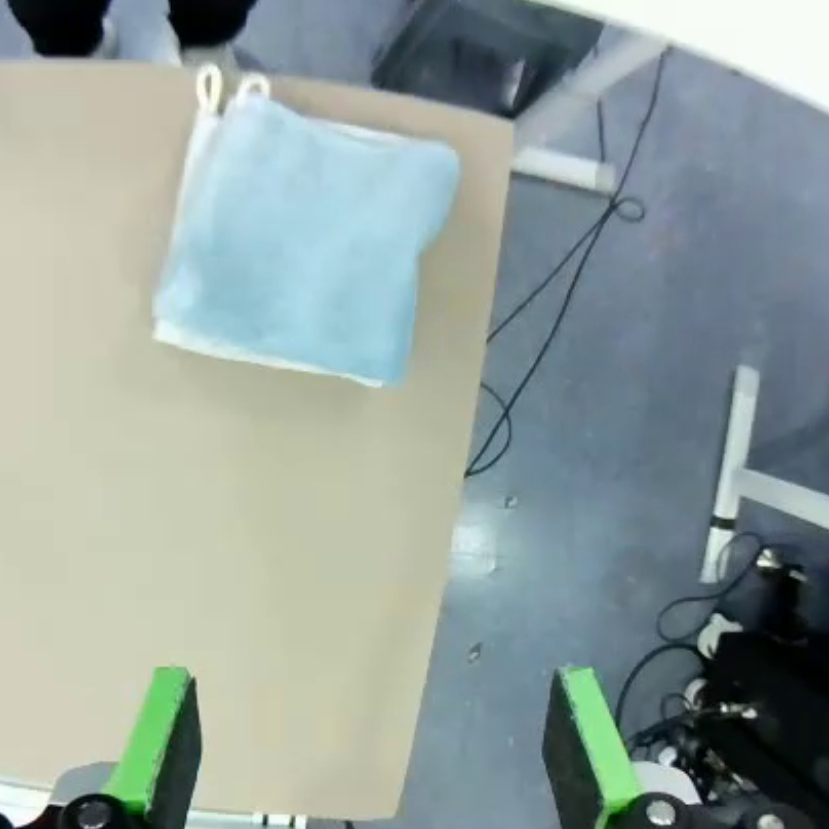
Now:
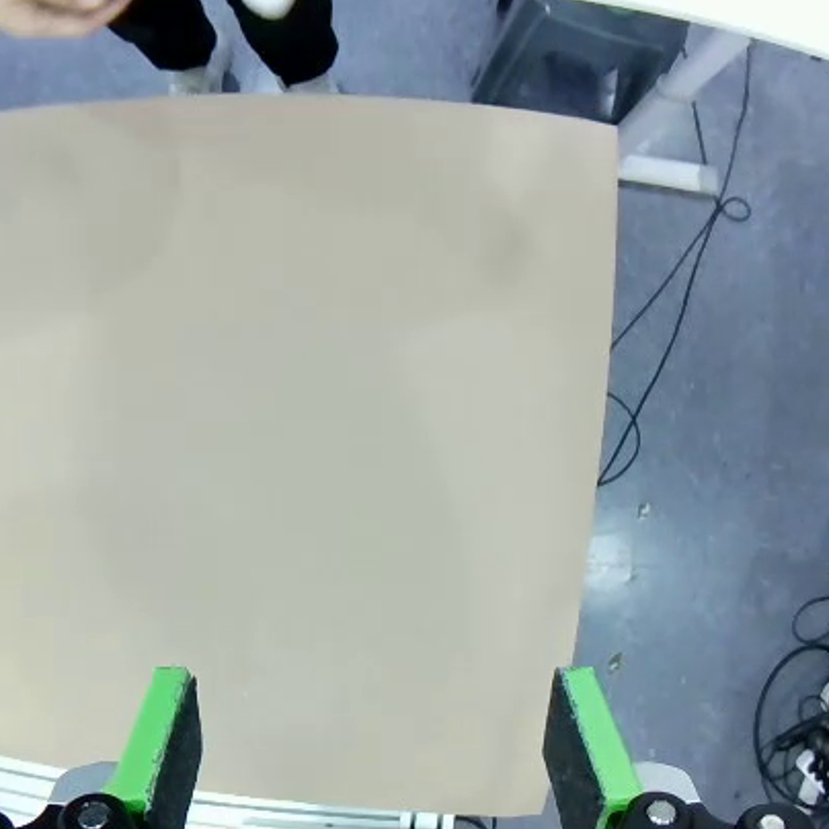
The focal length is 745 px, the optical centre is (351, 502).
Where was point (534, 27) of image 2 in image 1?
[443, 11]
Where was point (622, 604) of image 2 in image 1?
[485, 595]
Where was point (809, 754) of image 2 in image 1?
[671, 751]
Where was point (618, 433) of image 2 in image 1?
[490, 425]
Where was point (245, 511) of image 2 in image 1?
[93, 500]
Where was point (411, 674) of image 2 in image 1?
[260, 674]
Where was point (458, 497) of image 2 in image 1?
[315, 496]
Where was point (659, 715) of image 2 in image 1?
[520, 706]
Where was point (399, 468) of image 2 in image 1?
[254, 463]
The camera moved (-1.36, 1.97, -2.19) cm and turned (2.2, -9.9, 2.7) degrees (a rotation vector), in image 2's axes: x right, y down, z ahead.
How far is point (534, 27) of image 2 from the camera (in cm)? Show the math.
In image 1: (443, 11)
Lens distortion: too large to triangulate
Depth ~ 97.0 cm
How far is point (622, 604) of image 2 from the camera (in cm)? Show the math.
In image 1: (485, 595)
Lens distortion: too large to triangulate
Depth ~ 149.7 cm
